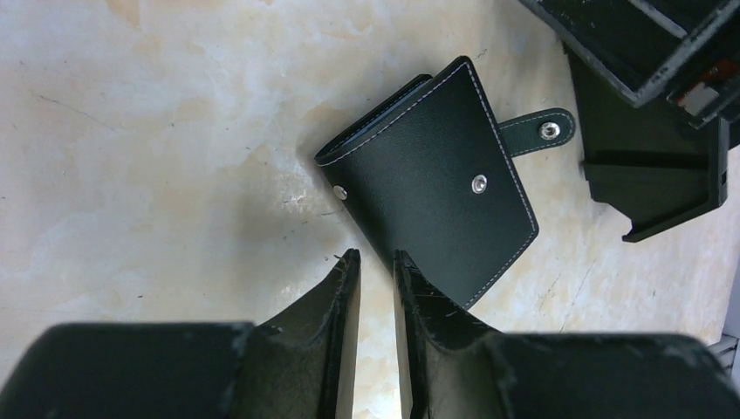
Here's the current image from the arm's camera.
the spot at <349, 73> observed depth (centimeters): 15.7
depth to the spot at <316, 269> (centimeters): 16.2
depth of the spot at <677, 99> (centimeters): 12.9
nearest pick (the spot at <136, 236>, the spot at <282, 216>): spot at <136, 236>
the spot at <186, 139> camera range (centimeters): 12.7
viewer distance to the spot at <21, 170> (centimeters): 10.5
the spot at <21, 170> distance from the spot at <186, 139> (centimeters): 4.4
